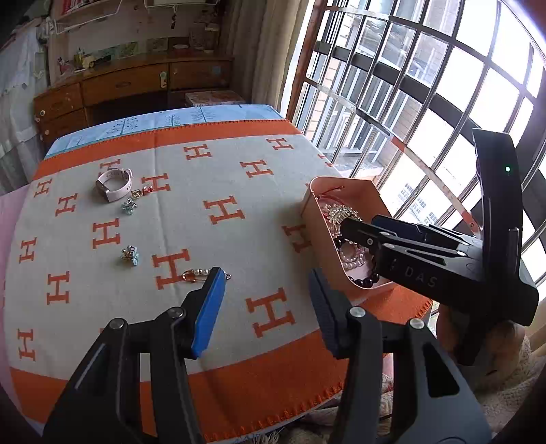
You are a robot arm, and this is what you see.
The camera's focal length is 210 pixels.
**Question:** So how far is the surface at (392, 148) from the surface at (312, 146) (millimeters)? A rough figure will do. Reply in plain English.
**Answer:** Around 343 mm, point to point.

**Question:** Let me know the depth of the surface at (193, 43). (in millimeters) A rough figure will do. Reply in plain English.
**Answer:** Looks like 1011 mm.

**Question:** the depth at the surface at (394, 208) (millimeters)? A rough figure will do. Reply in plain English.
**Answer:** About 619 mm.

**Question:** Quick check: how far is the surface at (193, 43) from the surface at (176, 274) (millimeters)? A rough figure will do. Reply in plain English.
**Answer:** About 1527 mm apart.

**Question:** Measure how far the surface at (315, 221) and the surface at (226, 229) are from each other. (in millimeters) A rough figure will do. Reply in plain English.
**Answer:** Estimated: 118 mm.

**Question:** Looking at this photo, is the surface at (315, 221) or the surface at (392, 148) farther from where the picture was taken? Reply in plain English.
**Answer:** The surface at (392, 148) is the more distant one.

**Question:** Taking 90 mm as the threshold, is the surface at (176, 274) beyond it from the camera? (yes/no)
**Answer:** yes

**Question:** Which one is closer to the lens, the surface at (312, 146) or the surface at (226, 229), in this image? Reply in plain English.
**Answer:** The surface at (226, 229).

